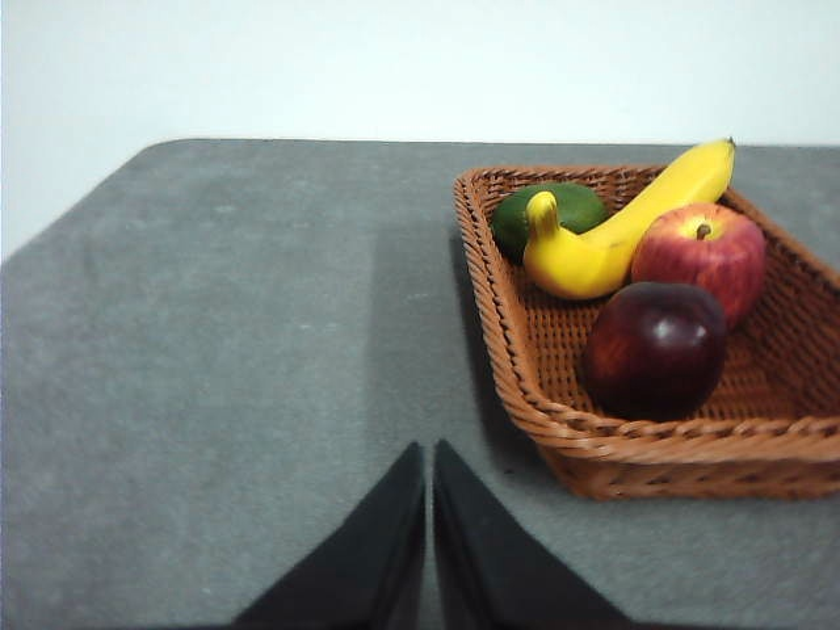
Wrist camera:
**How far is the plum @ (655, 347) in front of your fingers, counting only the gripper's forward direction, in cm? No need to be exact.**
Around 13 cm to go.

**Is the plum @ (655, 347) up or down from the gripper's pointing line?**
Move down.

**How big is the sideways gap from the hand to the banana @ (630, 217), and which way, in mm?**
127 mm to the right, roughly.

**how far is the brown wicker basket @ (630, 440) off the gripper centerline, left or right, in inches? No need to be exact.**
Around 3 in to the right.

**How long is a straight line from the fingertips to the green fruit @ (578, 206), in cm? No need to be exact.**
roughly 31 cm

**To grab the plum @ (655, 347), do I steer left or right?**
Confirmed: right.

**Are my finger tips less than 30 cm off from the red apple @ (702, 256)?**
Yes

